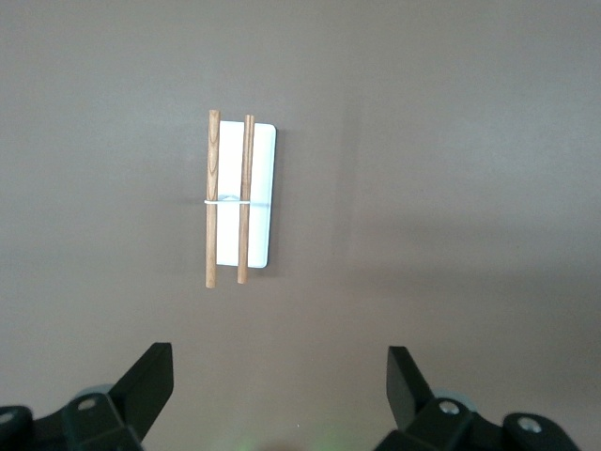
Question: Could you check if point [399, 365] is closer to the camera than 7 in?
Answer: yes

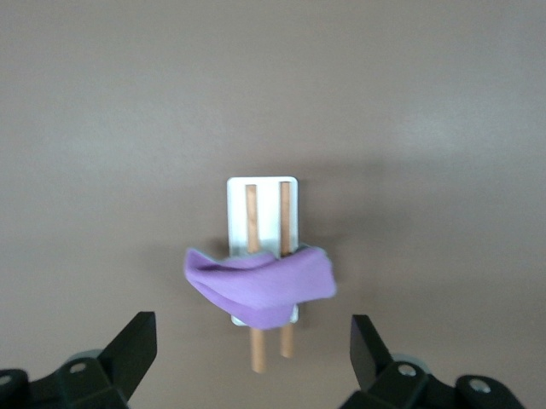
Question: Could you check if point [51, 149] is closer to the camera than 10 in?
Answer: no

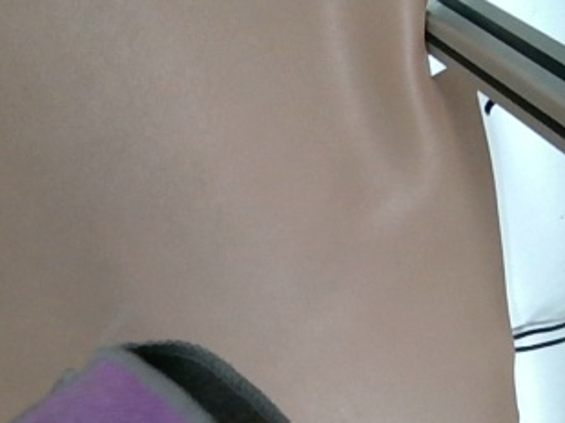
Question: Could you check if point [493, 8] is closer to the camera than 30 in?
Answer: yes

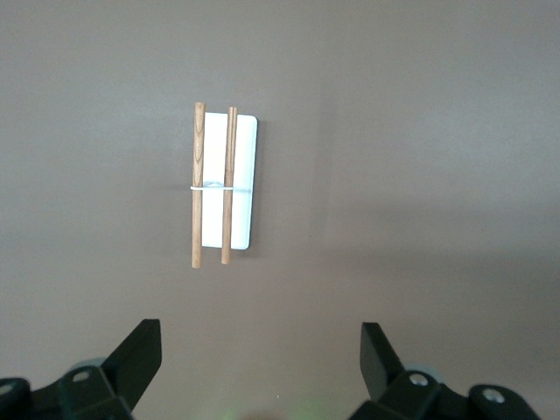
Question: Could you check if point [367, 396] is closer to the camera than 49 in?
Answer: yes

